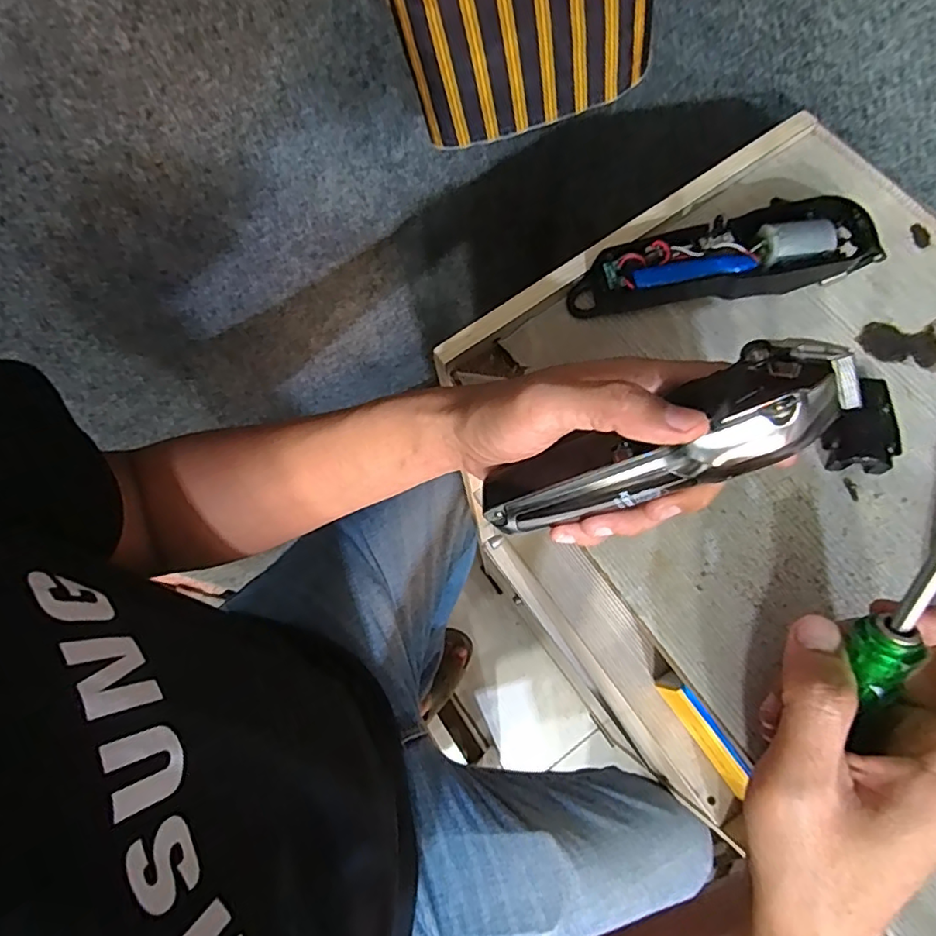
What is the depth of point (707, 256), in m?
0.328
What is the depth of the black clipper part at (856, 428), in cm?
32.0
